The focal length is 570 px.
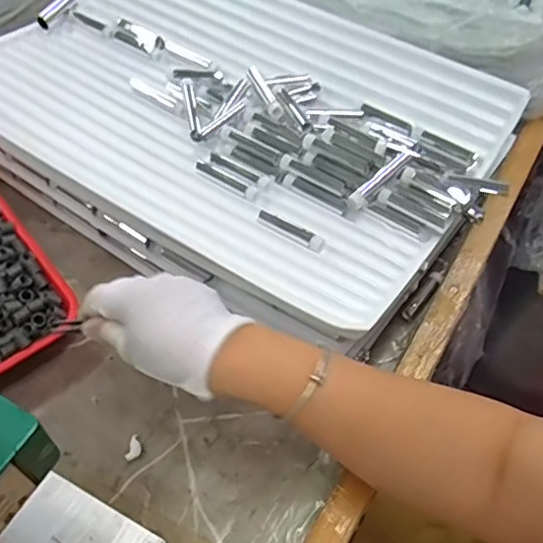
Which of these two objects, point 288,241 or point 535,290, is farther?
point 535,290

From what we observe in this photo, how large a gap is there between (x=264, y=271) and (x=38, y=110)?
29.0cm

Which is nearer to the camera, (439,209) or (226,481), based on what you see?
(226,481)

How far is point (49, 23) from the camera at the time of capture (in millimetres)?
664

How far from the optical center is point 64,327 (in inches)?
17.34

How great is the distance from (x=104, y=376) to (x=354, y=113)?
13.40 inches

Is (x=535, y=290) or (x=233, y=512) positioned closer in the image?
(x=233, y=512)

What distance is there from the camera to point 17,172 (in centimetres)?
62.0

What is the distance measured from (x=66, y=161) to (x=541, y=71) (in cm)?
53.2

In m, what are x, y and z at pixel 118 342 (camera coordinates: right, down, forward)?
(-0.108, 0.051, 0.401)

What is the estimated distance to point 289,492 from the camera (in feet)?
1.442

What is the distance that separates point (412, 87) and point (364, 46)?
0.075 meters

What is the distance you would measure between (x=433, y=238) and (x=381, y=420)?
0.189 metres

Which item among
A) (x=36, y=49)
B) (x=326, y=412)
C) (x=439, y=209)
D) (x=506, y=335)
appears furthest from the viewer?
(x=506, y=335)

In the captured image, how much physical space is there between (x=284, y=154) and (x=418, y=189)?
122mm

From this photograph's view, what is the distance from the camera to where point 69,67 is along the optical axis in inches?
24.11

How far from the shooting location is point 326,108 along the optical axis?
0.581 meters

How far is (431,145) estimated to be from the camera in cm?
54.1

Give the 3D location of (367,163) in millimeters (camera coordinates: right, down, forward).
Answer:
(85, -94, 511)

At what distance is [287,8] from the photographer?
65.7 cm

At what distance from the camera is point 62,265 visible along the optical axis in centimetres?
58.2

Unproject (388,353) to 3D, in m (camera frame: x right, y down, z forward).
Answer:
(0.109, 0.077, 0.518)

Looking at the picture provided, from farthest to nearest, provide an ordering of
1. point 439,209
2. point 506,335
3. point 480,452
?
point 506,335, point 439,209, point 480,452
